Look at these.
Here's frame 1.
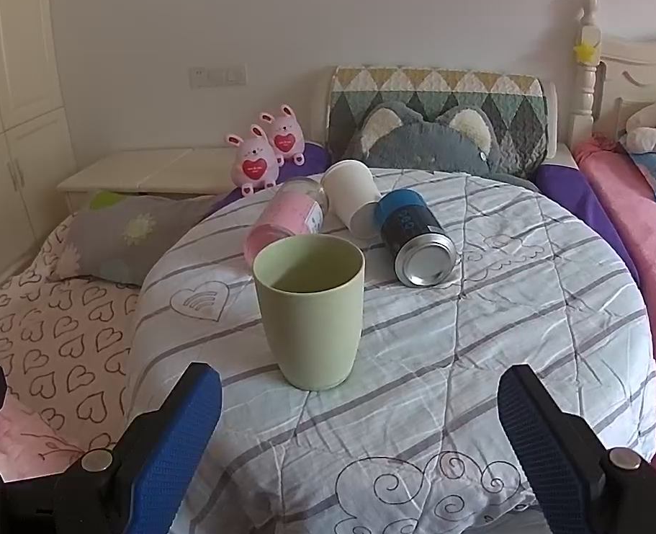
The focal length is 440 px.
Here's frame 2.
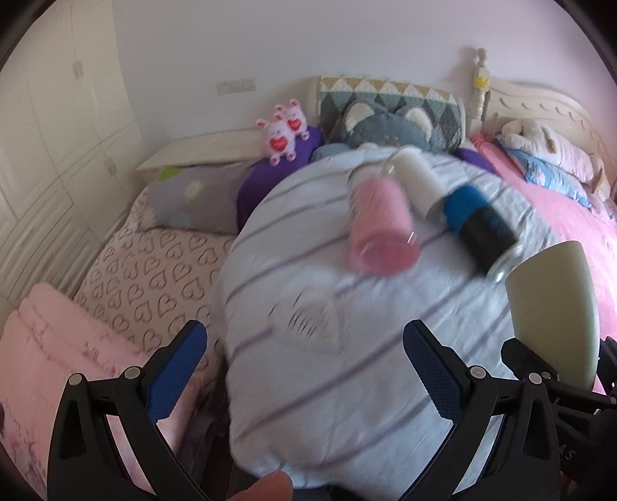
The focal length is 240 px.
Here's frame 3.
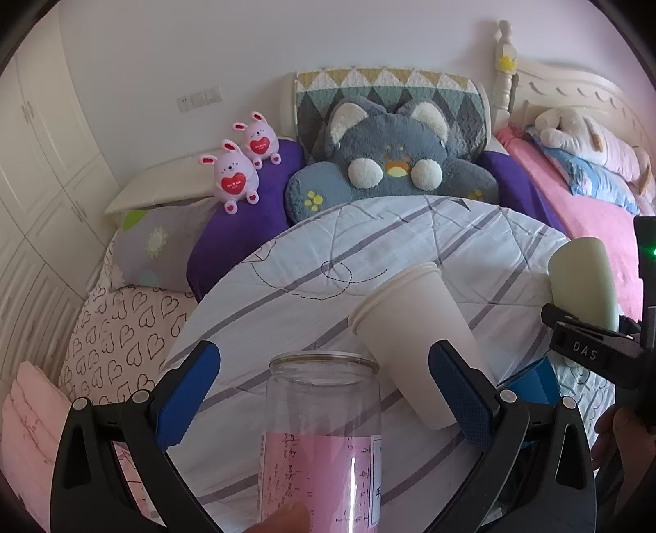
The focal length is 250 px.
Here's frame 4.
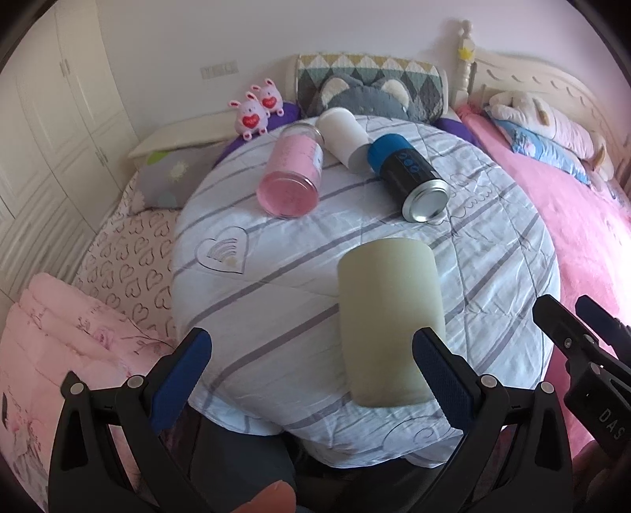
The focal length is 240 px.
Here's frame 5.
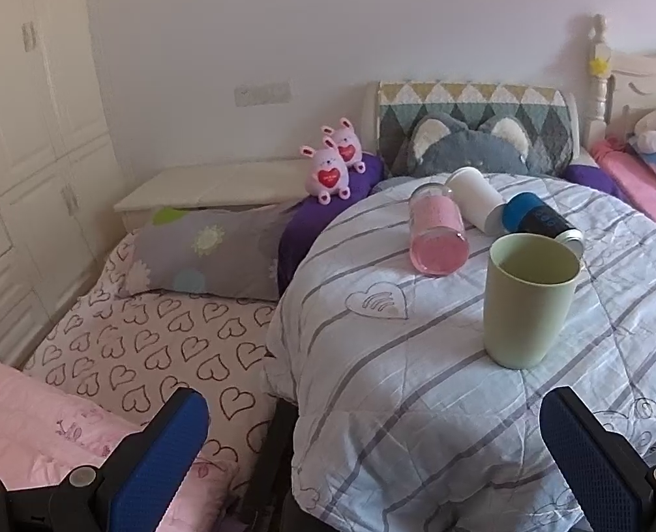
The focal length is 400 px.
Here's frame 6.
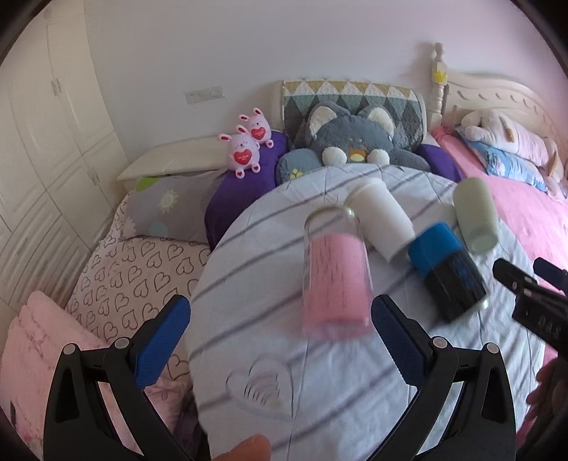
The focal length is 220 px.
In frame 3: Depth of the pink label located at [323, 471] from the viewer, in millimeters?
86 mm
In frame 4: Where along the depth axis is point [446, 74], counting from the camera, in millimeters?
762 mm
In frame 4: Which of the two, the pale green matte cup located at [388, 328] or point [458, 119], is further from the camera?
point [458, 119]
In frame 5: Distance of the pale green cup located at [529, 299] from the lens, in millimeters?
274 mm
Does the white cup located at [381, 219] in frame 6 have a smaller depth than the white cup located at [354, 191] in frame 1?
yes
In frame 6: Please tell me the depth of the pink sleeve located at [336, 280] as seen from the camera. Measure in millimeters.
173 mm
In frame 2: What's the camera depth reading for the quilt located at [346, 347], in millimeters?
185 mm
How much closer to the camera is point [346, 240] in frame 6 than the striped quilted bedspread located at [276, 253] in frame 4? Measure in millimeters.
46 mm
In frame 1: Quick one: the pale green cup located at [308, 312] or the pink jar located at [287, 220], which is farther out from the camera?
the pink jar
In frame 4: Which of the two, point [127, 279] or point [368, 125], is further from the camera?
point [127, 279]
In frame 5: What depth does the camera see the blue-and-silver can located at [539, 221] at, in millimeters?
432 mm
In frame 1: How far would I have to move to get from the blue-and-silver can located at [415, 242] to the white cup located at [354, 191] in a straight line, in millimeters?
140 mm
